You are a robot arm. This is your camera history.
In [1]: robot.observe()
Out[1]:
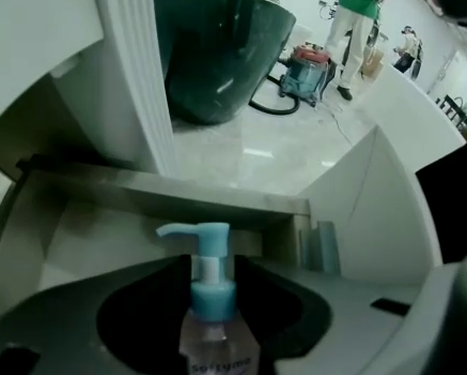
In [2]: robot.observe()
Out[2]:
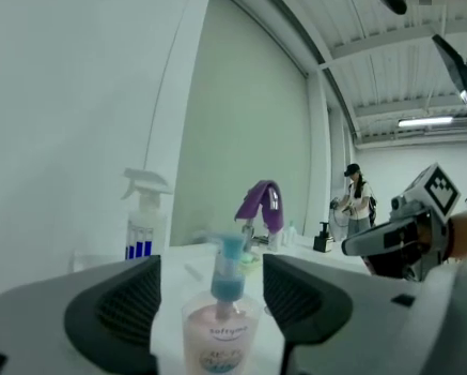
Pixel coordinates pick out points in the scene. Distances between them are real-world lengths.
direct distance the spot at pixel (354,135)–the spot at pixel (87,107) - 417 centimeters
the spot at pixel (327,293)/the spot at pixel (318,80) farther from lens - The spot at pixel (318,80)
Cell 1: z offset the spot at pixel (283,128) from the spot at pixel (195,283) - 41 centimeters
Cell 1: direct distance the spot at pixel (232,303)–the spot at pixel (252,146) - 42 centimeters
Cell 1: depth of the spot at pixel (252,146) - 46 centimeters
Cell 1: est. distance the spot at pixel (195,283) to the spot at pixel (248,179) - 35 centimeters
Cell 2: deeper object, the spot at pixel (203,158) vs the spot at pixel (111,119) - The spot at pixel (203,158)
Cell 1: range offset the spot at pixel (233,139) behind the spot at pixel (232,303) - 36 centimeters
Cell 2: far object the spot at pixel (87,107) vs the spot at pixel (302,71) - The spot at pixel (302,71)
